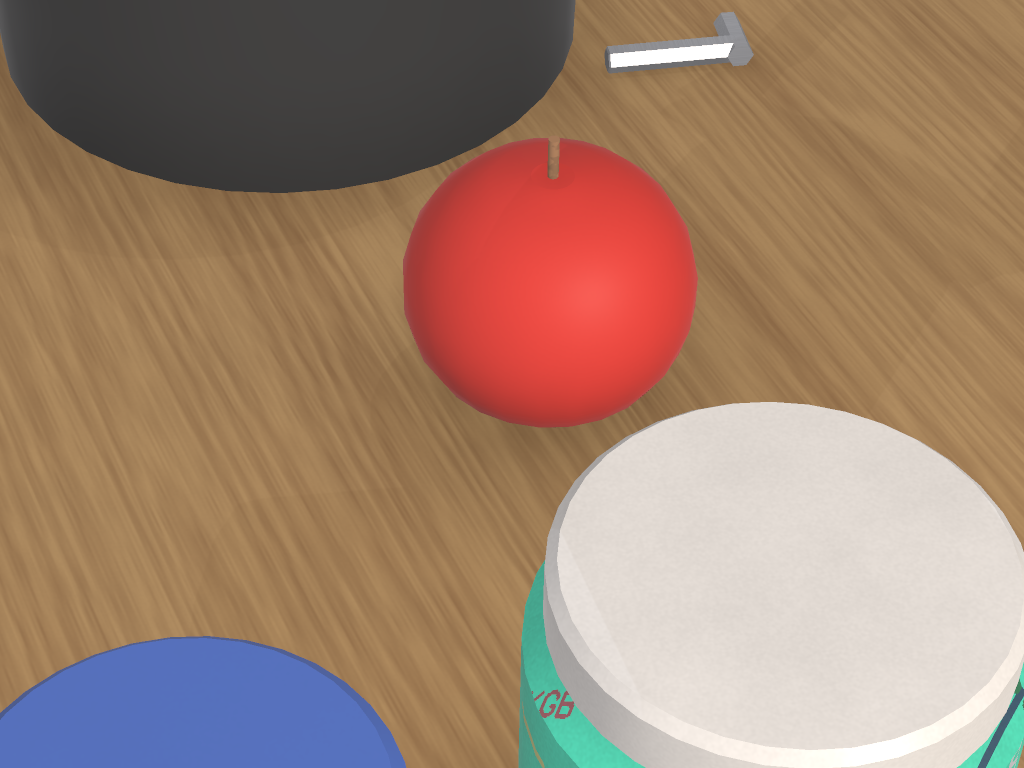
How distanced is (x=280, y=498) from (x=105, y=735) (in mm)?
236

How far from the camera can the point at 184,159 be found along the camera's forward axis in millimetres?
579

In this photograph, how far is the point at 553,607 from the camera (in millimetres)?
356

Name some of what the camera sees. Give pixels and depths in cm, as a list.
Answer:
- hex key (684, 50): 62.3 cm

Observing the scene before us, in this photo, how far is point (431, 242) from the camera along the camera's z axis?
1.613 feet

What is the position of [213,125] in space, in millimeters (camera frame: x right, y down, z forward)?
(-77, -66, 569)

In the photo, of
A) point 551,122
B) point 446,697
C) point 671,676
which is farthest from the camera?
point 551,122

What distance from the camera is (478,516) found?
1.640 feet

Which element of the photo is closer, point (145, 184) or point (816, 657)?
point (816, 657)

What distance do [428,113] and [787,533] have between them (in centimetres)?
24.3

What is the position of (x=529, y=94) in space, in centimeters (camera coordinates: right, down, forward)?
(0.5, -8.0, 60.8)

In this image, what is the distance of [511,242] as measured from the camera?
0.480m

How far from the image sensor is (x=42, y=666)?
0.467 m

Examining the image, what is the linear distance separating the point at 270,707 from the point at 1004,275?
33.7cm

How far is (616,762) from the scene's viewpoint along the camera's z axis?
1.155 ft

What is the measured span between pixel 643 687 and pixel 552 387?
15.3cm

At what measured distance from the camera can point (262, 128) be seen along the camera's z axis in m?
0.568

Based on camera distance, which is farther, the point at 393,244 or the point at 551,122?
the point at 551,122
